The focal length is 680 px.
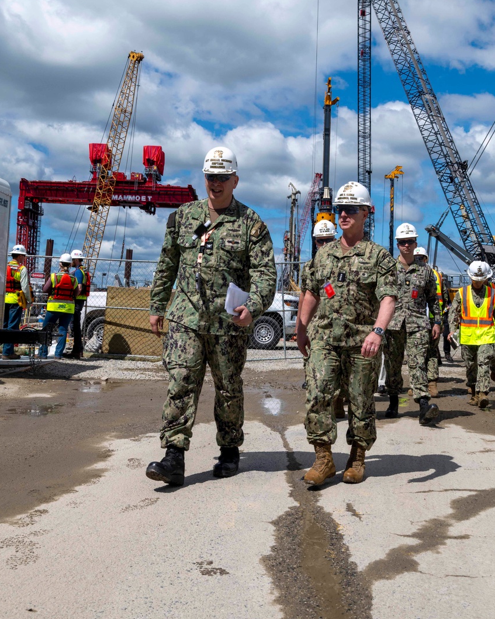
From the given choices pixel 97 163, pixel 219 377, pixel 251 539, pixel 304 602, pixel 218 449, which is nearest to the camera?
pixel 304 602

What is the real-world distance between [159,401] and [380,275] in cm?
462

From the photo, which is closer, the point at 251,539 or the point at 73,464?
the point at 251,539

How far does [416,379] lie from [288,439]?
6.68 feet

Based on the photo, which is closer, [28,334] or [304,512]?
[304,512]

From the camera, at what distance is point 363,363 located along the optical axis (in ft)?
15.1

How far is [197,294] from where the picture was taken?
4.45 meters

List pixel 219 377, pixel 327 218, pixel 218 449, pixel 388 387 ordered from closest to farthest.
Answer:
1. pixel 219 377
2. pixel 218 449
3. pixel 388 387
4. pixel 327 218

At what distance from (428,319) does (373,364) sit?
12.2 ft

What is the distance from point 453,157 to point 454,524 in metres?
55.7

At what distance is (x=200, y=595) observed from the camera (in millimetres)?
2832

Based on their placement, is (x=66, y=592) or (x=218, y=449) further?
(x=218, y=449)

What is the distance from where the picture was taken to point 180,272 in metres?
4.59

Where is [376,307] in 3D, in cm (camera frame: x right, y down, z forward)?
(89, -2, 471)

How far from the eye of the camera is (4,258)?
10.9 m

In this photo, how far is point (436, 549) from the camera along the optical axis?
11.3ft

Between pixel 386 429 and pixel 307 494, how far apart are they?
9.32 feet

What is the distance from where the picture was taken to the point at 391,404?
7866 mm

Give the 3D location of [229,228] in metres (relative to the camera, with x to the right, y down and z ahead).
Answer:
(-0.12, -0.53, 4.46)

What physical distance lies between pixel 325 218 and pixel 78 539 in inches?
668

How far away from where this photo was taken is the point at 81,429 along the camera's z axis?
6600 mm

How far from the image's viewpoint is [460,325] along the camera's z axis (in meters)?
9.18

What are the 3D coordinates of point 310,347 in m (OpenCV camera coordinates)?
(0.44, 0.27, 4.79)
